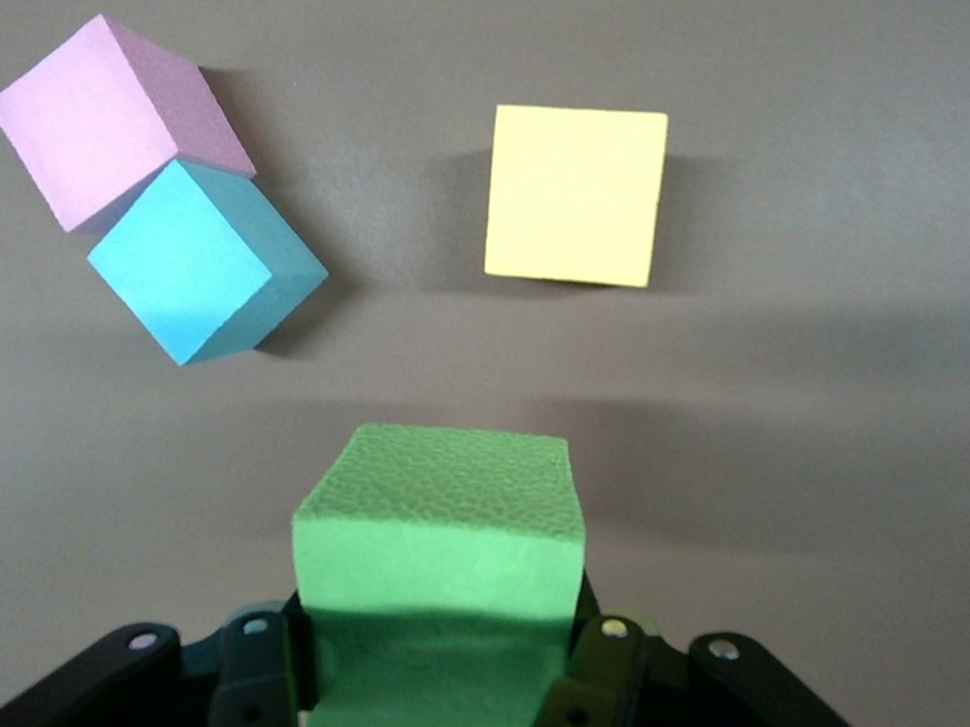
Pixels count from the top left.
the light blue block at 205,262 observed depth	23.6 cm
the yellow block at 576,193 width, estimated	6.0 cm
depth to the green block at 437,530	11.8 cm
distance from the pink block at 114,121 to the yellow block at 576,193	18.4 cm
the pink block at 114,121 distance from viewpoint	23.1 cm
